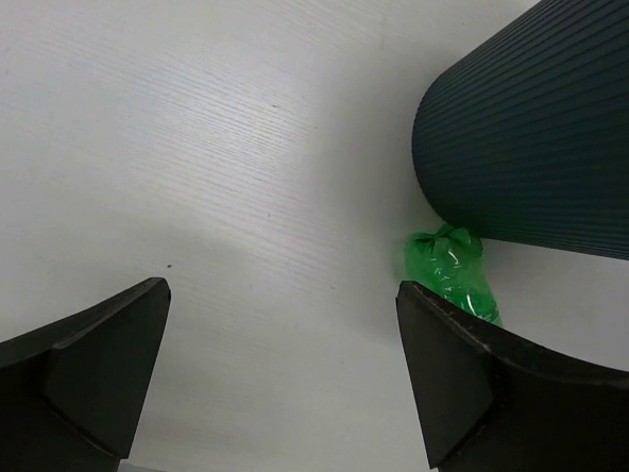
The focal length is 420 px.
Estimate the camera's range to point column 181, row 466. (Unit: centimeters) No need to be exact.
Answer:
31 cm.
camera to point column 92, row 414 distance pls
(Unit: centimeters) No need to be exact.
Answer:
9 cm.
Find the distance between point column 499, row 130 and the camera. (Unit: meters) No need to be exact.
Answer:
0.25 m.
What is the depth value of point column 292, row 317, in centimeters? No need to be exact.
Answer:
34 cm.
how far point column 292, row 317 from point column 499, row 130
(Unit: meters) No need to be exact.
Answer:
0.20 m.
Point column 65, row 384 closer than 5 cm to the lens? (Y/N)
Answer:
N.
